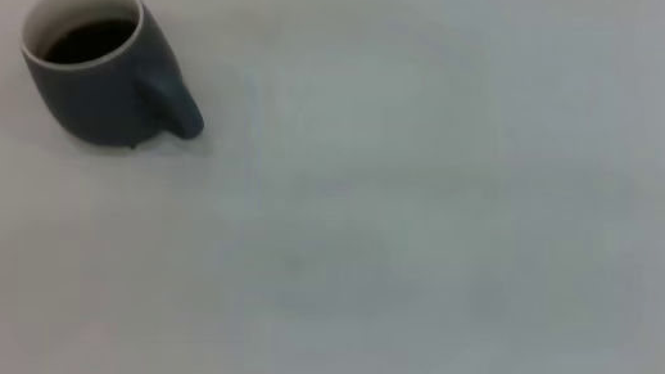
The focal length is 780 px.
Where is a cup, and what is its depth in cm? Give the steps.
Position in the image: (107, 80)
Edge pixels: (43, 100), (169, 44)
Size in the image = sqrt((169 - 43)^2 + (100 - 44)^2) = 138 px
Actual size ≈ 9.1 cm
Distance = focal length * actual size / size in the image = 780 * 9.1 / 138 = 51.4 cm
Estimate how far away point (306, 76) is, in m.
0.603
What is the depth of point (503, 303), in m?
0.513
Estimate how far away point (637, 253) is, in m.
0.532
